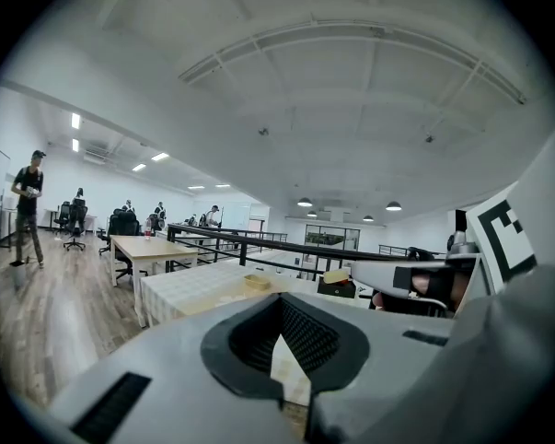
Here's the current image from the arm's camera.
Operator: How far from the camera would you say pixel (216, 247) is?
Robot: Somewhere near 314.8 centimeters.
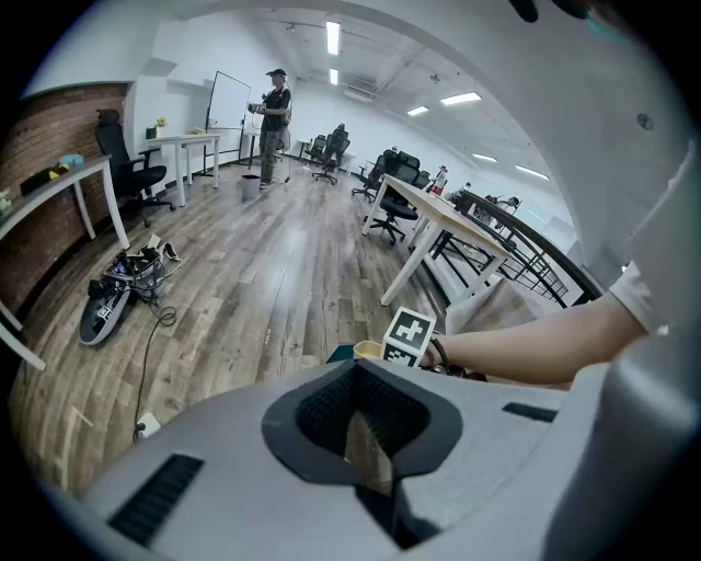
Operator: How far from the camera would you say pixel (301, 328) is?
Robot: Somewhere near 89.3 centimeters.
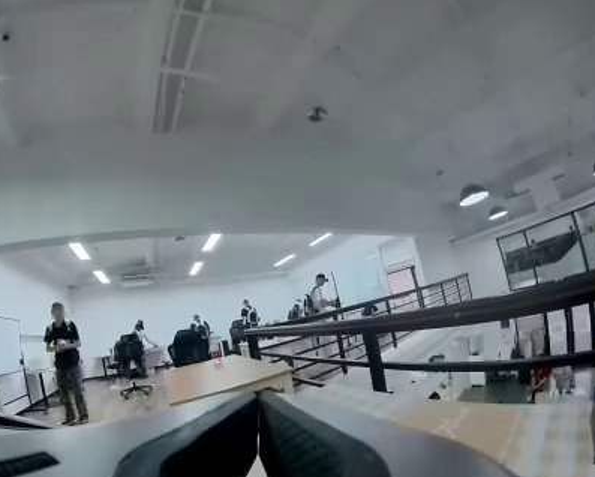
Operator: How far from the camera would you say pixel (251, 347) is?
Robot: Somewhere near 208.1 centimeters.
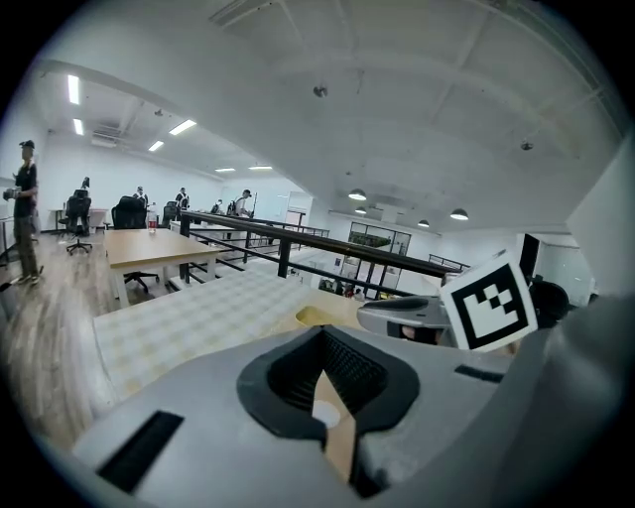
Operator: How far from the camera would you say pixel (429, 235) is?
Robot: Somewhere near 610.2 centimeters.
